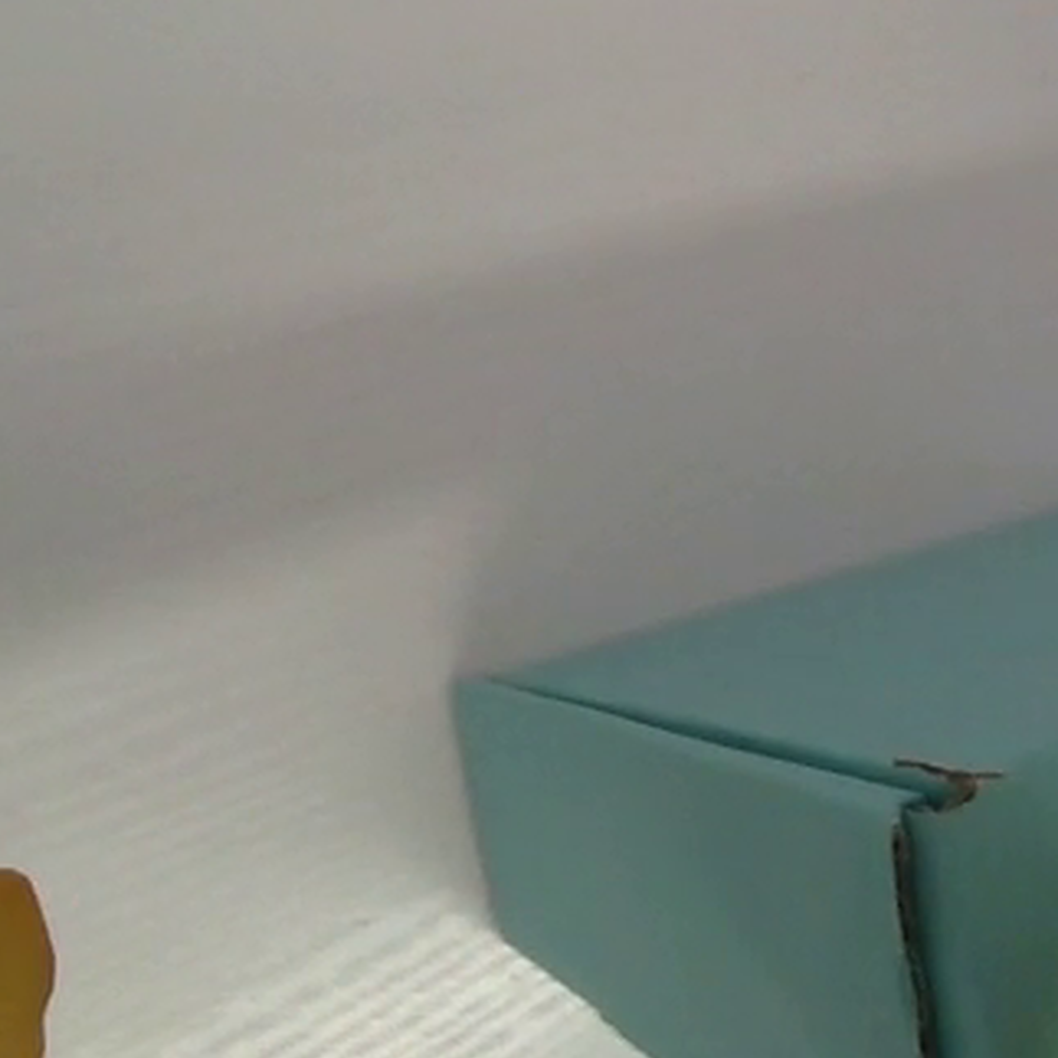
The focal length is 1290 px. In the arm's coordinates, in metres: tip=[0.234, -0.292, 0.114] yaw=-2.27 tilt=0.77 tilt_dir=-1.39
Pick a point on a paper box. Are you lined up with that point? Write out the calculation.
Paper box: at (951, 853)
Going straight down, the gripper lands at: (286, 773)
Offset right in the picture ~ 0.023 m
Offset up in the picture ~ 0.004 m
Picture right, in the arm's axes = (cos(yaw), sin(yaw)) = (cos(-2.27), sin(-2.27)) = (-0.644, -0.765)
Picture up, in the arm's axes = (-sin(yaw), cos(yaw)) = (0.765, -0.644)
Move = offset right * picture right + offset up * picture up = 0.023 * (-0.644, -0.765) + 0.004 * (0.765, -0.644) = (-0.012, -0.020) m
Target = tip + move = (0.234, -0.292) + (-0.012, -0.020) = (0.222, -0.312) m
Length of the move = sqrt((-0.012)**2 + (-0.020)**2) = 0.023 m
Lined up (within 0.02 m)? 0.023 >= 0.02, so no
